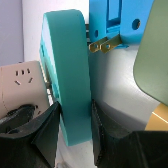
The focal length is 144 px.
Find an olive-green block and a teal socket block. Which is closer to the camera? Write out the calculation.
Olive-green block: pixel (165, 54), depth ≈ 5.3 cm
Teal socket block: pixel (67, 73), depth ≈ 12.0 cm
Depths: 5.3 < 12.0
Answer: olive-green block
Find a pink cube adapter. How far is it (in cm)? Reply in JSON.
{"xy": [16, 88], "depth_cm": 14.5}
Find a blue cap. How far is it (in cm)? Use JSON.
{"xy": [118, 22], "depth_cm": 9.4}
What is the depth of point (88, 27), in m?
0.122
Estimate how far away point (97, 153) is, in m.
0.089
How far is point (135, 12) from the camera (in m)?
0.075
